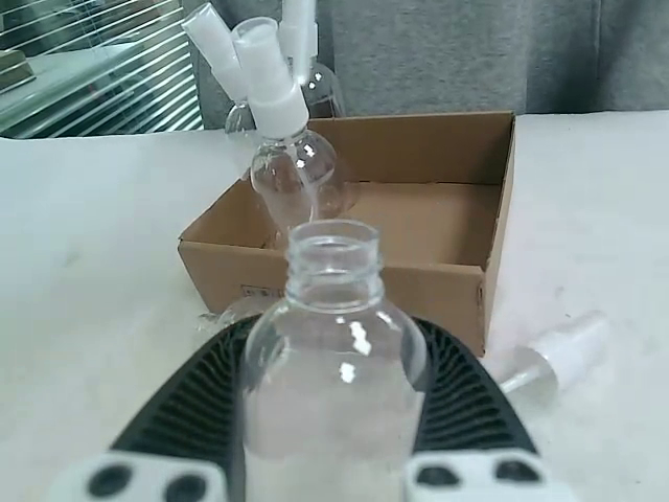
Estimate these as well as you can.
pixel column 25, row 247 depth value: 370 millimeters
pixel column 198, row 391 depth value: 96 millimeters
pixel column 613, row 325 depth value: 219 millimeters
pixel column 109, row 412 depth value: 231 millimeters
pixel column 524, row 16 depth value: 354 millimeters
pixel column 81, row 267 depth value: 335 millimeters
